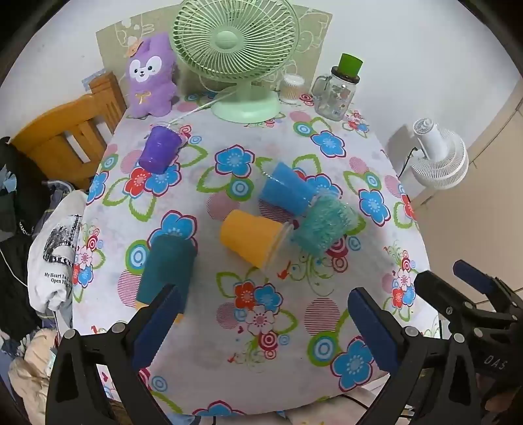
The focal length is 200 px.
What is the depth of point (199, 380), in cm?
21.1
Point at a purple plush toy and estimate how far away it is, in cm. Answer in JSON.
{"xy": [157, 77], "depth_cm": 31.3}
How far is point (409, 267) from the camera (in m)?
0.314
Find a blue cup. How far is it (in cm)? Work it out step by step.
Pixel: (286, 191)
Edge pixels: (267, 178), (310, 202)
Size in the image = sqrt((310 - 267)^2 + (202 - 178)^2) = 49 px
Physical size ≈ 7.1 cm
Depth = focal length * physical size / size in the image = 200 * 7.1 / 49 = 29.0 cm
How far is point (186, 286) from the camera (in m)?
0.240
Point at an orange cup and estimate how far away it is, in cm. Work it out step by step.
Pixel: (253, 236)
Edge pixels: (238, 253), (261, 216)
Size in the image = sqrt((261 - 238)^2 + (253 - 216)^2) = 44 px
Physical size ≈ 5.6 cm
Depth = focal length * physical size / size in the image = 200 * 5.6 / 44 = 25.5 cm
